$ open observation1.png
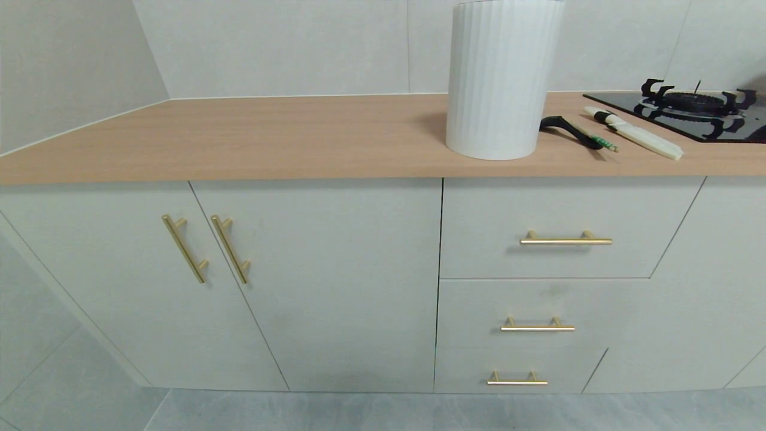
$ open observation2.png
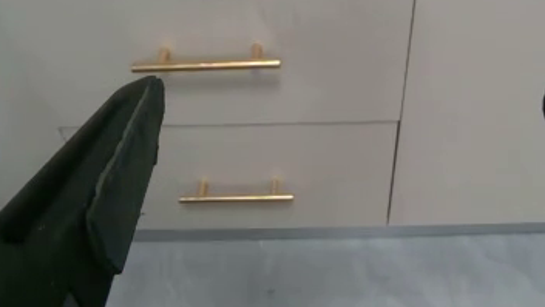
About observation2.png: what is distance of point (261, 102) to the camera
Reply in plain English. Maybe 54.4 cm.
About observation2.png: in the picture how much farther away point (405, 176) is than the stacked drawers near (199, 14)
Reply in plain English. 15.7 cm behind.
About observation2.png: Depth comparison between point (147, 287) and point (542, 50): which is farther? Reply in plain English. Point (147, 287) is further.
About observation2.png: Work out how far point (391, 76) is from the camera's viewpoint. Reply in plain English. Its depth is about 50.6 cm.
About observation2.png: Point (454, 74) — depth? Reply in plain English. Maybe 50.1 cm.
